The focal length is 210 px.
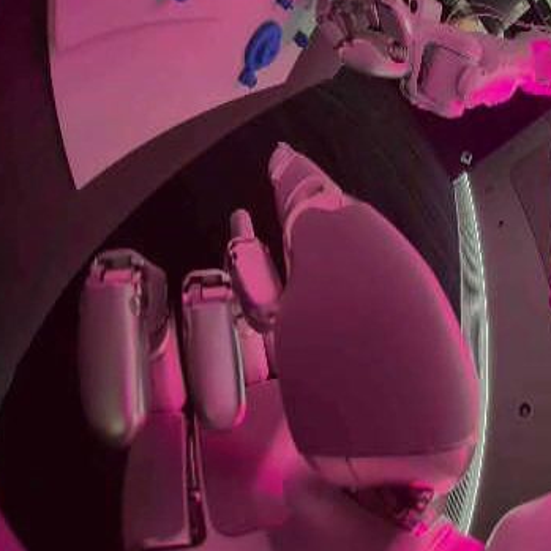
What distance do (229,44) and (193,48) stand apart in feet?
0.177

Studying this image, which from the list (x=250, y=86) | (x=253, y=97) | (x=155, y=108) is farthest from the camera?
(x=253, y=97)

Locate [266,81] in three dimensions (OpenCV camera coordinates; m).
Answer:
(-0.024, -0.269, 0.310)

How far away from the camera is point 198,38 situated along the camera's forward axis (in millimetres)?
141

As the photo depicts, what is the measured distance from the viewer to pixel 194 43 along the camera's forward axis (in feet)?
0.468

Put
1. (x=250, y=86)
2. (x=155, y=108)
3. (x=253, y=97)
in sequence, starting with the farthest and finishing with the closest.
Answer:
(x=253, y=97) → (x=250, y=86) → (x=155, y=108)

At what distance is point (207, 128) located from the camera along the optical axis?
11.77 inches

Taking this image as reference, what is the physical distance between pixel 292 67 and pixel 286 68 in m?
0.043

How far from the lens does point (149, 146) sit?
0.709 feet

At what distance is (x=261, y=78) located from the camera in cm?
28.9

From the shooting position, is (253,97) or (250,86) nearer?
(250,86)

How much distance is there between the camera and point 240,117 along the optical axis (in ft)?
1.185

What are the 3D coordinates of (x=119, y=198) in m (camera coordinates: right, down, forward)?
(-0.199, -0.072, 0.224)

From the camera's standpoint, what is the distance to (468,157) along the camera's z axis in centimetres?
177.0

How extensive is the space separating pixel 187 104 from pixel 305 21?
222mm

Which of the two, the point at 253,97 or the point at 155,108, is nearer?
the point at 155,108

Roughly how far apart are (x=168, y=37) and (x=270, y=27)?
0.142 meters

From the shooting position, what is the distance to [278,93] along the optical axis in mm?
409

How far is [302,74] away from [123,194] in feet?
1.465

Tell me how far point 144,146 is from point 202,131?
111 mm

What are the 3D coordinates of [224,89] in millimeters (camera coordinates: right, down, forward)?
(-74, -197, 240)

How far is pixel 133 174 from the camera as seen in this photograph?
0.733 ft
